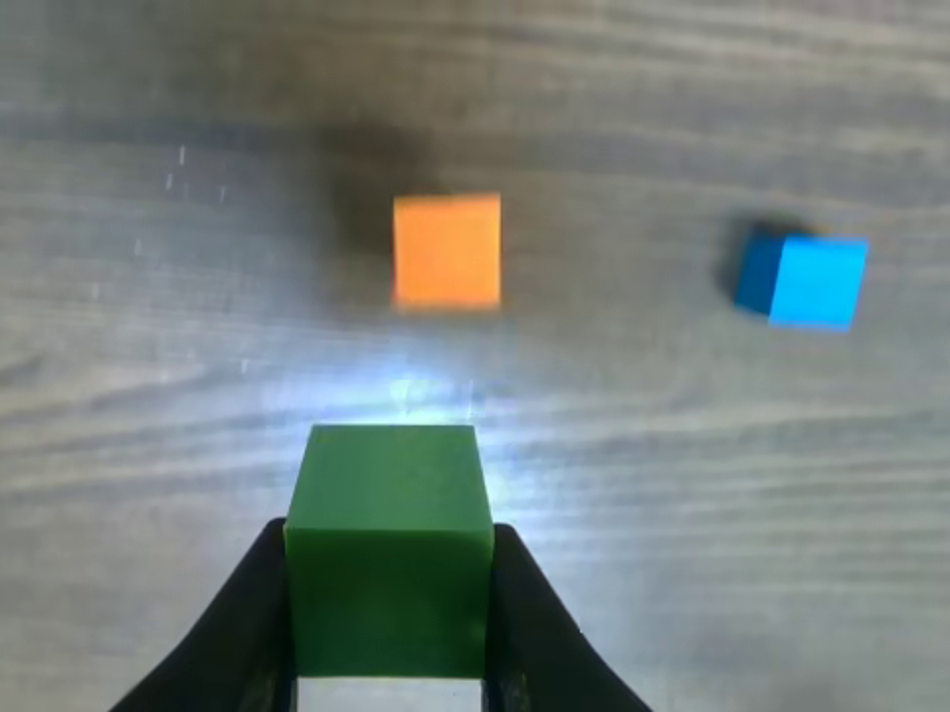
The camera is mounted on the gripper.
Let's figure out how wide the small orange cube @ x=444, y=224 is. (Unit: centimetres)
Something like 2.9cm.
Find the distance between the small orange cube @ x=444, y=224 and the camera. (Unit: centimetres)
Estimated at 18.1cm.
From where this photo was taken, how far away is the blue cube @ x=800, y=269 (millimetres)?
The depth is 205mm.
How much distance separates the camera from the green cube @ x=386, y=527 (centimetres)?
The green cube @ x=386, y=527 sits about 8.0cm away.
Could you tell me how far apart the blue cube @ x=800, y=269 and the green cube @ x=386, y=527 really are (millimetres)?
Looks like 188mm.
